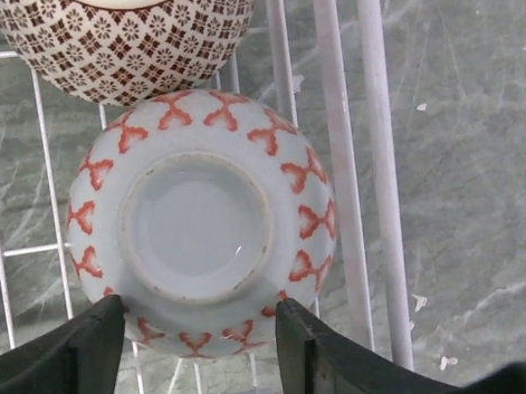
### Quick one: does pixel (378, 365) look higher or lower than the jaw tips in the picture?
Lower.

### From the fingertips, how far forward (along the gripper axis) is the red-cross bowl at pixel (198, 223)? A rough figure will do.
0.02 metres.

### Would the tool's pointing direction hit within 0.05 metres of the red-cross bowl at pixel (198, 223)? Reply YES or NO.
YES.

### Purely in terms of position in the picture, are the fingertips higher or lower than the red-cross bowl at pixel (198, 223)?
Lower.

